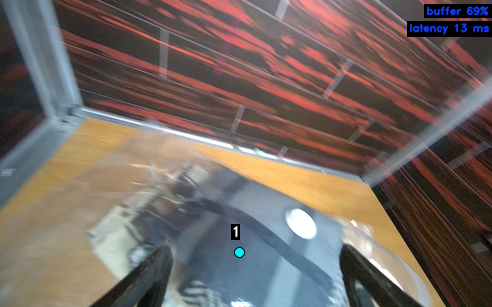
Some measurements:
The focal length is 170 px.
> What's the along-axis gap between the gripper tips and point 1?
Roughly 10.3 cm
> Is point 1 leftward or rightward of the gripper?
Left
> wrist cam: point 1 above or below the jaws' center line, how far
Down 15.1 cm
